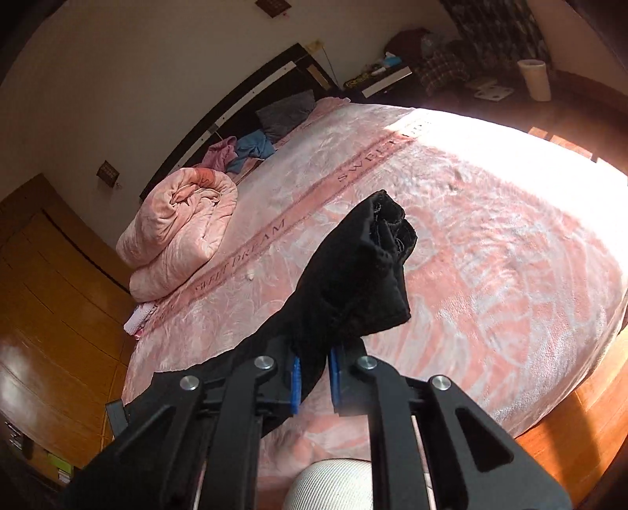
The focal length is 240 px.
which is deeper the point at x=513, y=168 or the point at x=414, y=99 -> the point at x=414, y=99
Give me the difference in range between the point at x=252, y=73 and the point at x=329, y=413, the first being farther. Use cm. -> approximately 119.6 centimeters
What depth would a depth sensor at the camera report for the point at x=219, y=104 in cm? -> approximately 151.1 centimeters
